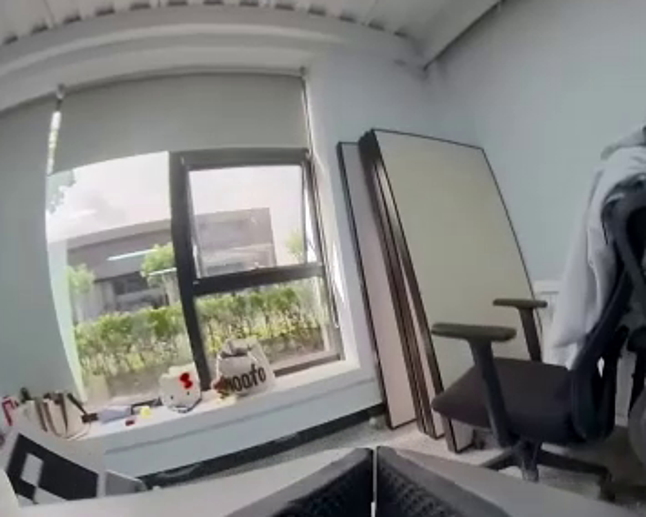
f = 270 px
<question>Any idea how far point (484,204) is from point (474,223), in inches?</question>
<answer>Best guess: 8.5 in.</answer>
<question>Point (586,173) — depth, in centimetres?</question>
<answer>I'd say 116.1 cm.</answer>
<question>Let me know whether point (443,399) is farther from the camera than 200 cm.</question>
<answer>no</answer>
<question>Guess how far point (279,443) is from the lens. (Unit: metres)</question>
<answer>That's 1.446 m.</answer>
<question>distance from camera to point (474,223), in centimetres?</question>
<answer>157.4 cm.</answer>
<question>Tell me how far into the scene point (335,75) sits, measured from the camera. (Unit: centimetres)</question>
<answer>The depth is 199.4 cm.</answer>
